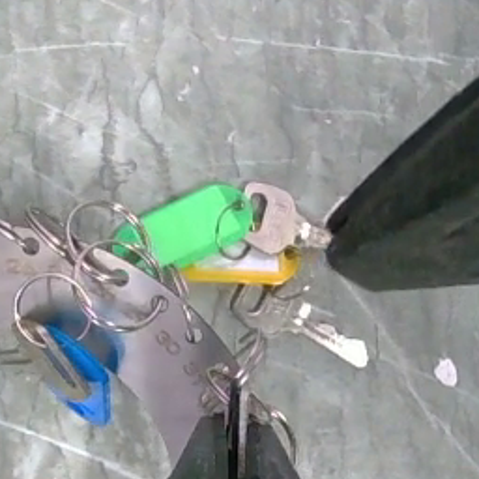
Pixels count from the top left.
> Quick check: is the green tag near (208, 217) too wide for fingers that open to 0.05 metres?
(A) No
(B) Yes
A
> In the wrist camera's frame, what's the left/right, up/down and forward/back translation from the small silver key near (279, 227) to the yellow tag near (259, 268)?
0.007 metres left; 0.015 metres down; 0.004 metres back
> the spot where the green tag near (208, 217) is: what camera-relative move (left/right, up/down, forward/back) gets the yellow tag near (259, 268) there?
0.017 metres left; 0.016 metres up; 0.006 metres back
